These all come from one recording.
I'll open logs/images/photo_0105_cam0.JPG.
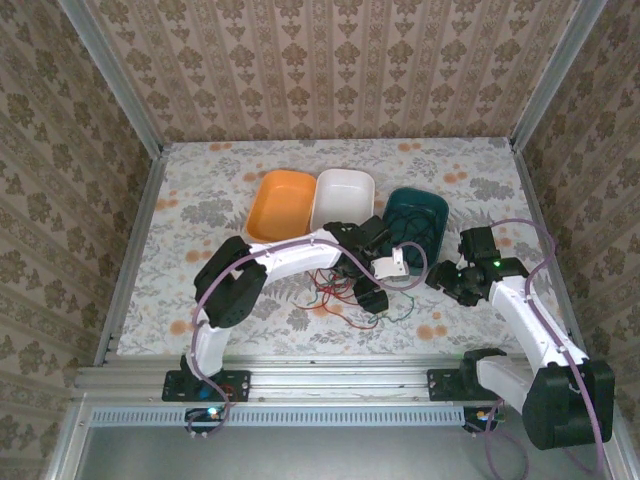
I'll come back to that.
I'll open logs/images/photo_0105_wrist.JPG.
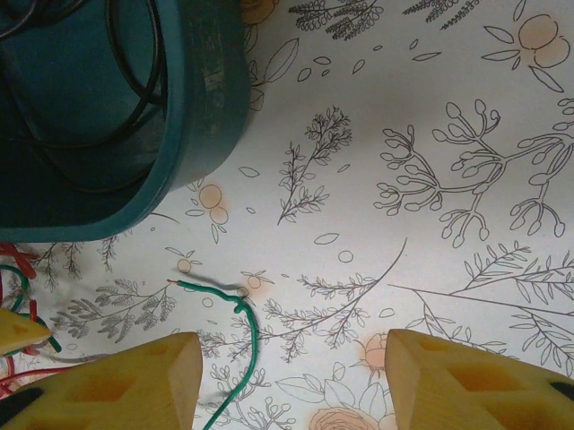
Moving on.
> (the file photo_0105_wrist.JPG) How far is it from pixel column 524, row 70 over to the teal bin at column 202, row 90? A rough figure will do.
0.10 m
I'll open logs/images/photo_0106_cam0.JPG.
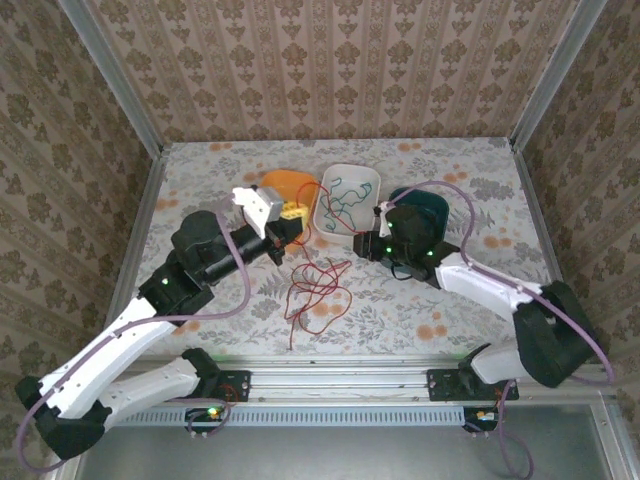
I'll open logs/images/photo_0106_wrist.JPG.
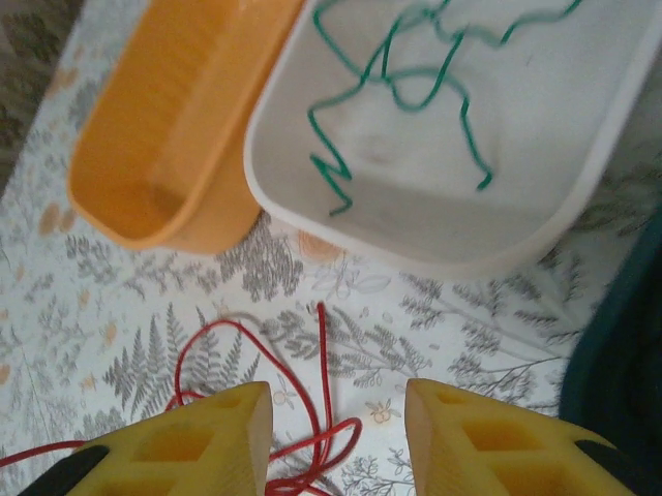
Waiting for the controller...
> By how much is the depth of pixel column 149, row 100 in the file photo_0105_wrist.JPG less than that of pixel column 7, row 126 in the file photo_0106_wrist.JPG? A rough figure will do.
0.42 m
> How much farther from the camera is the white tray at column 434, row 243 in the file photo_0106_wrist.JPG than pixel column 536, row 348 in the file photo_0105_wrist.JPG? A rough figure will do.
0.08 m
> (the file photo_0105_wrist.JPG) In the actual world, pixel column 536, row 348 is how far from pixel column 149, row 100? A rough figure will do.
0.19 m
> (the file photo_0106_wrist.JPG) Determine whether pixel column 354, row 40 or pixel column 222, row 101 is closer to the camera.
pixel column 354, row 40
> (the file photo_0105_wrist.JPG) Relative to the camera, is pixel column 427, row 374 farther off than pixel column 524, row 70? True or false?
false
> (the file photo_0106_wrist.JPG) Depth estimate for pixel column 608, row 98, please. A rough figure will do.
0.19 m
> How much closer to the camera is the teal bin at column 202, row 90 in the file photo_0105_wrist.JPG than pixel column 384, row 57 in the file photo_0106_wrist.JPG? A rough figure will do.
0.16 m
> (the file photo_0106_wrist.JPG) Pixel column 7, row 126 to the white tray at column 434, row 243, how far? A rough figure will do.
0.66 m
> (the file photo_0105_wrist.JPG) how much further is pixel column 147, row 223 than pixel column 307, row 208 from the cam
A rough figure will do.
0.03 m
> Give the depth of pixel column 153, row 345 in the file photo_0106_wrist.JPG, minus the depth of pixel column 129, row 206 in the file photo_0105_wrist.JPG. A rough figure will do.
0.20 m
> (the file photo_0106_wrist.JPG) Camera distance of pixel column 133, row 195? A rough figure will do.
0.34 m
